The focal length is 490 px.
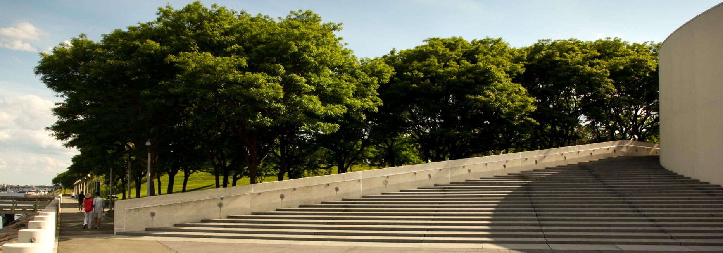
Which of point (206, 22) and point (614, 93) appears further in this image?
point (614, 93)

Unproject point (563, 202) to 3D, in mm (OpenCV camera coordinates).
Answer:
(7346, 2776, 17609)

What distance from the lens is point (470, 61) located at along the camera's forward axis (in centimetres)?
3178

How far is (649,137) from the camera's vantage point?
1561 inches

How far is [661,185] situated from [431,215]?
10099mm

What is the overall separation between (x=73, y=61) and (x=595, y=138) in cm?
3786

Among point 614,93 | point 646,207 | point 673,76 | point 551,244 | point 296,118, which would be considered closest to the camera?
point 551,244

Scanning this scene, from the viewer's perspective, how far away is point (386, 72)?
93.8ft

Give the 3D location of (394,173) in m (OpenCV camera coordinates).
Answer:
(1.48, 2.09, 21.45)

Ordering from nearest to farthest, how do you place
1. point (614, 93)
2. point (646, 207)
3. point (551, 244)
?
point (551, 244) → point (646, 207) → point (614, 93)

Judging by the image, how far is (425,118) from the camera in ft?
104

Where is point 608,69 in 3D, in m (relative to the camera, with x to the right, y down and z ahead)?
(16.30, -3.77, 31.94)

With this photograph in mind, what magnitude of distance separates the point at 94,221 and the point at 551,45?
30795mm

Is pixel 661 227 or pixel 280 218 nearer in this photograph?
pixel 661 227

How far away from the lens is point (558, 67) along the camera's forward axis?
106 ft

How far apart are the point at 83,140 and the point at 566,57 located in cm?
3010

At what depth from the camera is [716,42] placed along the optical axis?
19067 millimetres

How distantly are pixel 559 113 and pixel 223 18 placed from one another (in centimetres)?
2220

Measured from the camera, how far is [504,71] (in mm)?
31077

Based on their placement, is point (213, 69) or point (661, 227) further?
point (213, 69)

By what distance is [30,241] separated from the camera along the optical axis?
10.1 meters

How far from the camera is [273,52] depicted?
1994 cm

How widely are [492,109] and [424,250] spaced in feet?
56.5
